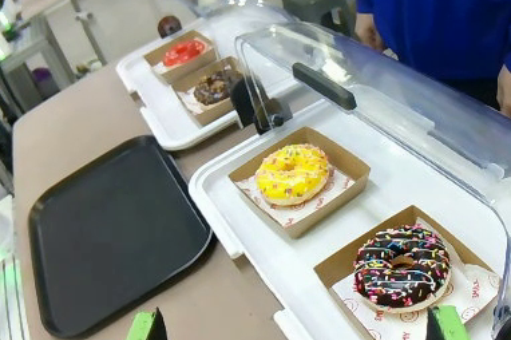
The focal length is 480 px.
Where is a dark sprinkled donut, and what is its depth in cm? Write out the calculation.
Pixel: (403, 267)
Edges: (354, 269), (451, 263)
Size in pixels = √((451 - 354)² + (269 - 263)²) = 97 px
Actual size ≈ 9.3 cm
Depth = focal length × actual size / size in pixels = 480 × 9.3 / 97 = 46.0 cm
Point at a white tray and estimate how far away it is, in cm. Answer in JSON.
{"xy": [301, 335], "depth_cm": 43.1}
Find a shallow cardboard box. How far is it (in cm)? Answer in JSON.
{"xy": [352, 186], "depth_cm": 55.3}
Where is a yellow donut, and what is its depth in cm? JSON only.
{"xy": [293, 174], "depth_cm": 58.3}
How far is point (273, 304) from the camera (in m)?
0.495
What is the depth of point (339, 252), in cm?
48.3
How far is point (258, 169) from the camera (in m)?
0.649
